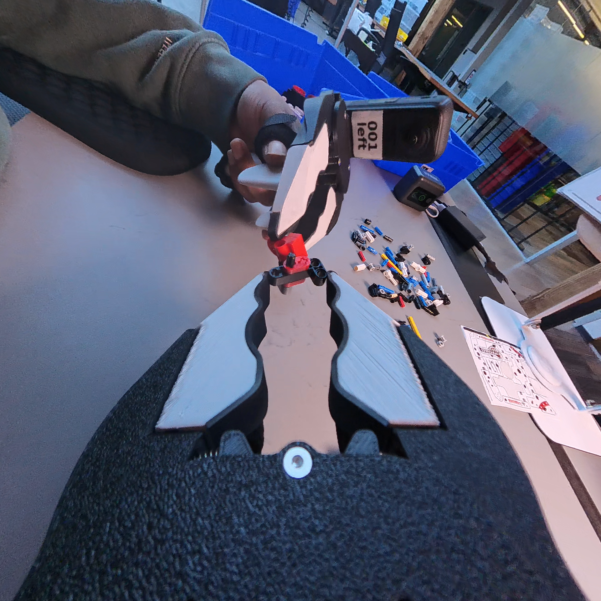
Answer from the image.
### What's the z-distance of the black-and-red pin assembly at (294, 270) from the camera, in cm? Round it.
14

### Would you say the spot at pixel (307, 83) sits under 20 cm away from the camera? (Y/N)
N

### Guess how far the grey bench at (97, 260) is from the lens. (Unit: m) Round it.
0.18

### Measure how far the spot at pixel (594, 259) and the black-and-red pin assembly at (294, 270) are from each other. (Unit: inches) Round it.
244

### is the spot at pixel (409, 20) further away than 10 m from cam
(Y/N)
N

